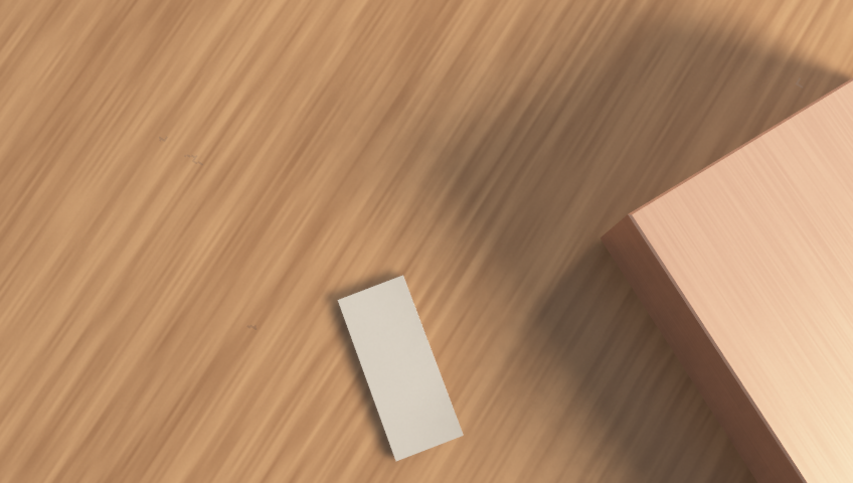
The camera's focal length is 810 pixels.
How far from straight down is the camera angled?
Around 9°.
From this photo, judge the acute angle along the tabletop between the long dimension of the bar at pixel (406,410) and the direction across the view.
Around 69°.
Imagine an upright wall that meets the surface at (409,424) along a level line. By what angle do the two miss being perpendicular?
Around 0°.
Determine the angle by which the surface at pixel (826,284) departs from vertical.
Around 90°.
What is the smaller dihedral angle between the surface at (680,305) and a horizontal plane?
Around 90°.
